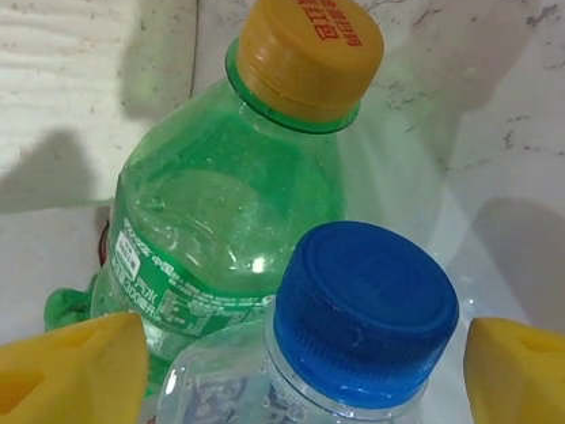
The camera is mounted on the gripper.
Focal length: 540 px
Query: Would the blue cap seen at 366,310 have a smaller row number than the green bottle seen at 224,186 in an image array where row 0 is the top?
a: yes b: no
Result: b
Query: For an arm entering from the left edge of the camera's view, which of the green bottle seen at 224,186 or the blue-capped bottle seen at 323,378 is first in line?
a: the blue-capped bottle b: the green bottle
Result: b
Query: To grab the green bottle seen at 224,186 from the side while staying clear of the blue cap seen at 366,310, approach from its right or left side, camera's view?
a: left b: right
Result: a
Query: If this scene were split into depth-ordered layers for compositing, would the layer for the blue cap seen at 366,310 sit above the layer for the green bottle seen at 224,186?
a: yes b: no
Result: a
